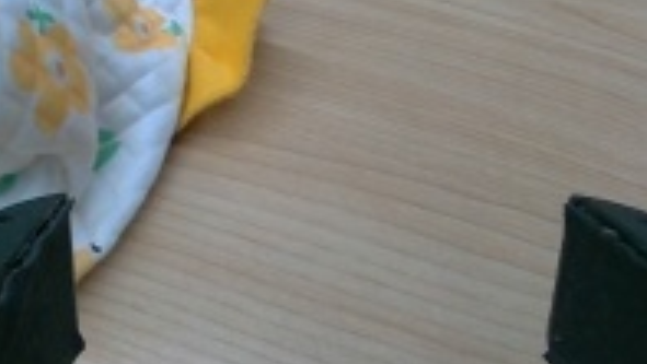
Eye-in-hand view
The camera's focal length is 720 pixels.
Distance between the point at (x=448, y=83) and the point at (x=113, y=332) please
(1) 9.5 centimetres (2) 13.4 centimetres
2
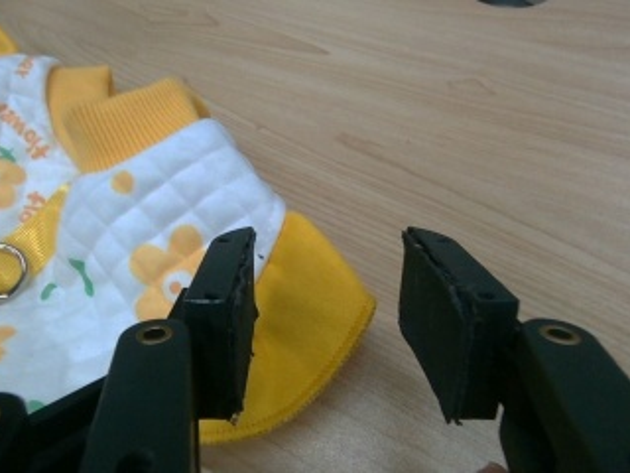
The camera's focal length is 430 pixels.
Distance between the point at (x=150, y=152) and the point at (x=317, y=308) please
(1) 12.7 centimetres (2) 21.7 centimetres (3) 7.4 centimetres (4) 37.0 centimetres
3
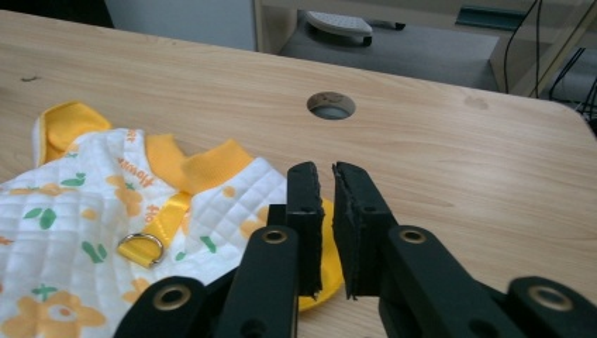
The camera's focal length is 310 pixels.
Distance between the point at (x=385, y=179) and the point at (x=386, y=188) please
0.9 centimetres.
